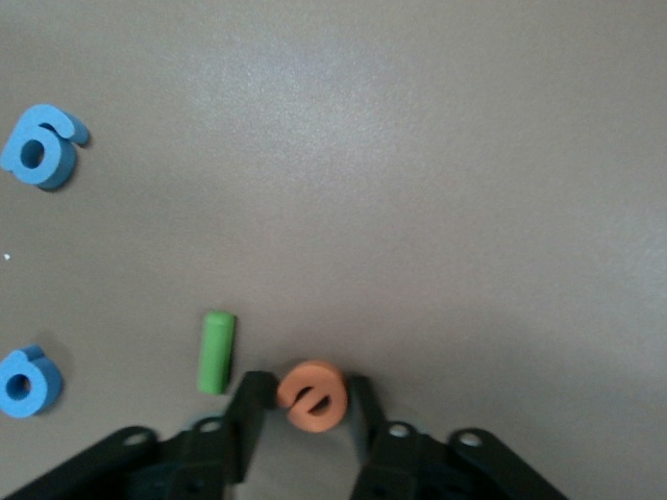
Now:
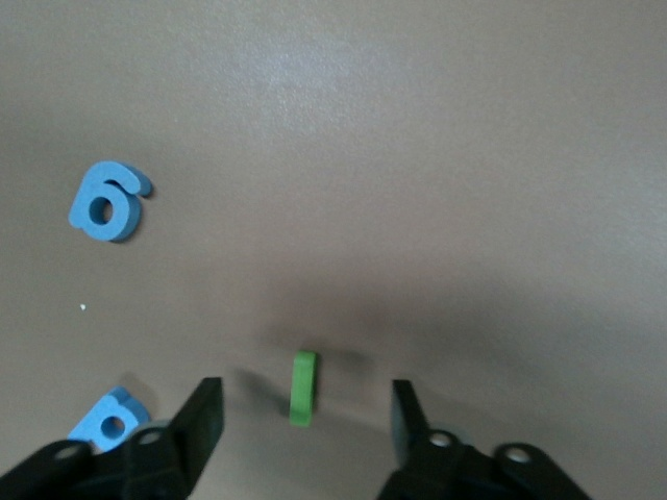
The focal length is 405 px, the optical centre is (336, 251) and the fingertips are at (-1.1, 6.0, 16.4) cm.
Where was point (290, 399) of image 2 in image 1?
[198, 361]
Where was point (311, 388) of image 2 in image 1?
[225, 353]
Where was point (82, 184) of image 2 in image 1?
[17, 126]
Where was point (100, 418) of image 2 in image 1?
[7, 375]
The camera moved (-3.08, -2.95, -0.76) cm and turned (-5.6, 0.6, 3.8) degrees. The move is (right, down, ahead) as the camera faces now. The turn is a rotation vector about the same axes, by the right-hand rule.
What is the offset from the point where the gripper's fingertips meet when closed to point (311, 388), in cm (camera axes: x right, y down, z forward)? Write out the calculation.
In image 1: (225, 353)
Lens distortion: small
With the camera's turn undone = (225, 353) rotated by (5.6, -0.6, -3.8) degrees = (228, 319)
Parallax in x = 228 - 311 = -83 px
Pixels from centre = 228 - 336 = -108 px
Depth = (focal length · move right - pixels from centre · move ahead) / parallax = (405 · (-3.08) - (-108) · (-0.76)) / (-83) = (-1247.4 - 82.08) / (-83) = -1329.48 / (-83) = 16.0 cm
Right of the camera = (x - centre x) · depth / focal length = (311 - 336) · 16.0 / 405 = -1.0 cm
Down from the camera = (y - centre y) · depth / focal length = (388 - 251) · 16.0 / 405 = 5.4 cm
From the fingertips = (right, down, depth) - fingertips = (-1.0, 5.4, 16.0) - (-1.1, 6.0, 16.4) = (0.1, -0.6, -0.4) cm
Between the fingers? yes
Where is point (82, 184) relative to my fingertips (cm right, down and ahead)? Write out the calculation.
In image 1: (17, 126)
Lens distortion: small
With the camera's turn undone = (17, 126) rotated by (5.6, -0.6, -3.8) degrees = (-10, 103)
Parallax in x = -10 - 82 = -92 px
Pixels from centre = -10 - 336 = -346 px
Depth = (focal length · move right - pixels from centre · move ahead) / parallax = (405 · (-3.08) - (-346) · (-0.76)) / (-92) = (-1247.4 - 262.96) / (-92) = -1510.36 / (-92) = 16.4 cm
Right of the camera = (x - centre x) · depth / focal length = (82 - 336) · 16.4 / 405 = -10.3 cm
Down from the camera = (y - centre y) · depth / focal length = (184 - 251) · 16.4 / 405 = -2.7 cm
From the fingertips = (right, down, depth) - fingertips = (-10.3, -2.7, 16.4) - (-1.1, 6.0, 16.4) = (-9.2, -8.7, 0.0) cm
Between the fingers? no
